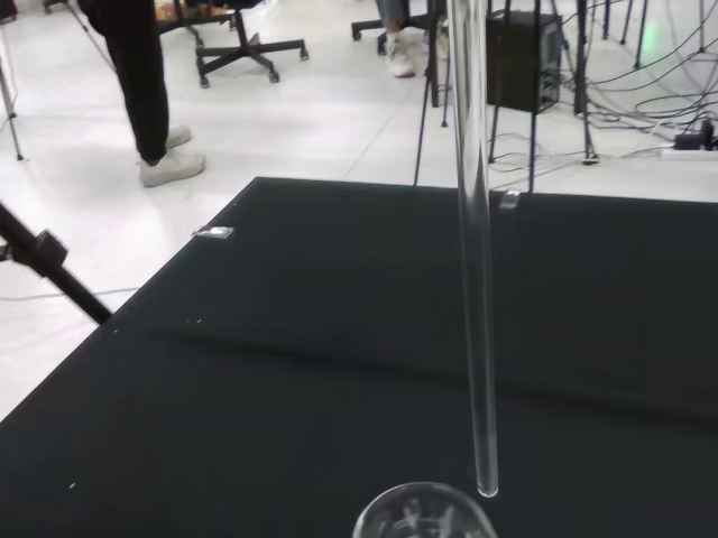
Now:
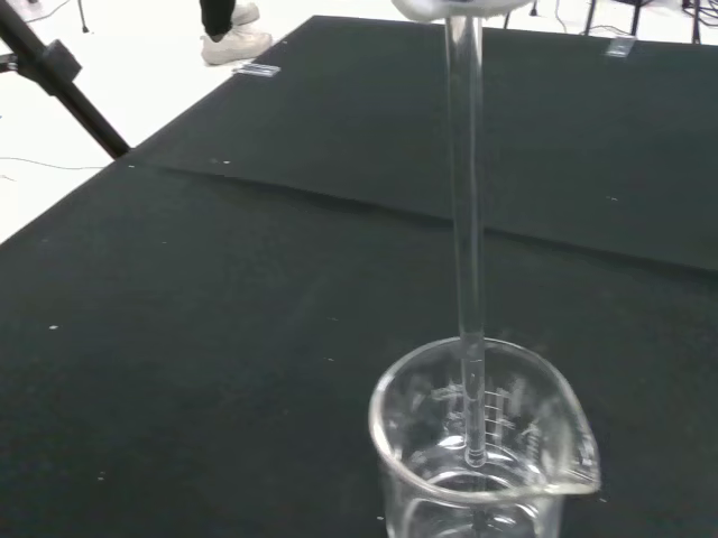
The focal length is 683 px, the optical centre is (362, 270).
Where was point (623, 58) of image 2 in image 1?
[514, 210]
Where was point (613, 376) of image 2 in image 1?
[524, 488]
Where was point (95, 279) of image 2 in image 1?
[100, 441]
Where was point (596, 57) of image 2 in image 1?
[493, 210]
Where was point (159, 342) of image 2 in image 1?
[163, 493]
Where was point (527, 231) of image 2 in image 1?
[452, 369]
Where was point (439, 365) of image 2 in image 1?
[396, 503]
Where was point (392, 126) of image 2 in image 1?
[335, 280]
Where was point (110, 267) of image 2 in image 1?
[111, 428]
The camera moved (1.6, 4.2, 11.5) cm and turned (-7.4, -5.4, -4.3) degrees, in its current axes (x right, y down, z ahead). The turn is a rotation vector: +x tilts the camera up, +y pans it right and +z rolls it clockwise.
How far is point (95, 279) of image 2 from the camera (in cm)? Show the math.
In image 1: (100, 441)
Lens distortion: small
Without the rotation = (100, 441) rotated by (7.4, 5.4, 4.3) degrees = (168, 329)
Shift in x = 168 − 95 = 73 px
Pixels from centre = 168 − 362 = -194 px
Depth = (focal length × move right − pixels from centre × move ahead) ÷ shift = (683 × 1.6 − (-194) × 11.5) ÷ 73 = (1092.8 − (-2231)) ÷ 73 = 3323.8 ÷ 73 = 45.5 cm
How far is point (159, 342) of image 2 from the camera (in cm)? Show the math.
In image 1: (163, 493)
Lens distortion: small
Without the rotation = (163, 493) rotated by (7.4, 5.4, 4.3) degrees = (224, 383)
Shift in x = 224 − 159 = 65 px
Pixels from centre = 224 − 362 = -138 px
Depth = (focal length × move right − pixels from centre × move ahead) ÷ shift = (683 × 1.6 − (-138) × 11.5) ÷ 65 = (1092.8 − (-1587)) ÷ 65 = 2679.8 ÷ 65 = 41.2 cm
